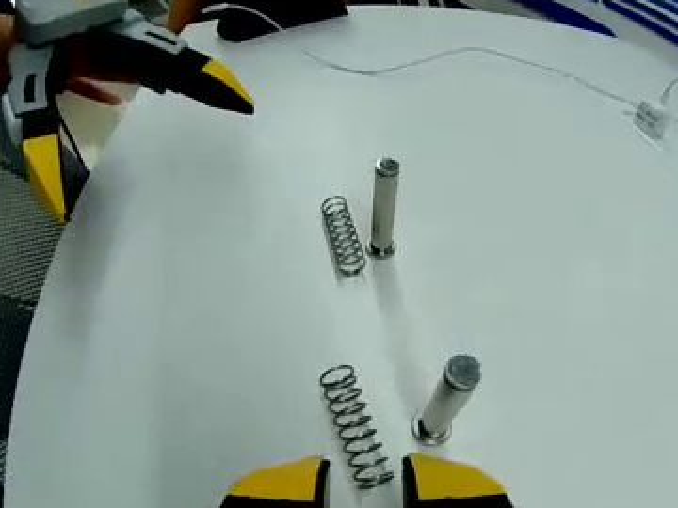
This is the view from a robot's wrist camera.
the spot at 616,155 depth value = 0.306 metres
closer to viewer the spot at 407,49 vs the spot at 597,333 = the spot at 597,333
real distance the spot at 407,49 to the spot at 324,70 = 0.135 metres
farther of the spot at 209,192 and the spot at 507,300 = the spot at 209,192
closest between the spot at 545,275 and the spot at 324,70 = the spot at 545,275
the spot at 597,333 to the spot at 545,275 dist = 0.047 metres
